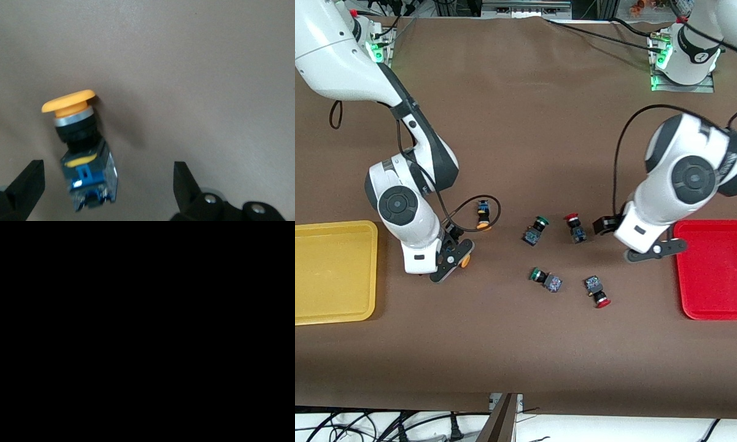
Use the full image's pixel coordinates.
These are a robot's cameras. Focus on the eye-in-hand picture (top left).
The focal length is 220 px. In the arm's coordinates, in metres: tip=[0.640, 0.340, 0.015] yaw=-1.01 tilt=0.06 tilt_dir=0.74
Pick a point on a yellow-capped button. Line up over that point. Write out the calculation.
Yellow-capped button: pixel (81, 148)
Going straight down, the gripper lands at: (111, 166)
Offset right in the picture ≈ -0.020 m
Offset up in the picture ≈ 0.017 m
Picture right, in the arm's axes = (cos(yaw), sin(yaw)) = (cos(-1.01), sin(-1.01)) = (0.532, -0.847)
Picture up, in the arm's axes = (-sin(yaw), cos(yaw)) = (0.847, 0.532)
Move = offset right · picture right + offset up · picture up = -0.020 · (0.532, -0.847) + 0.017 · (0.847, 0.532) = (0.004, 0.026) m
Goal = tip + move = (0.640, 0.340) + (0.004, 0.026) = (0.644, 0.366) m
Length of the move = √(0.004² + 0.026²) = 0.026 m
Lined up to begin with (within 0.02 m)? 0.026 ≥ 0.02, so no
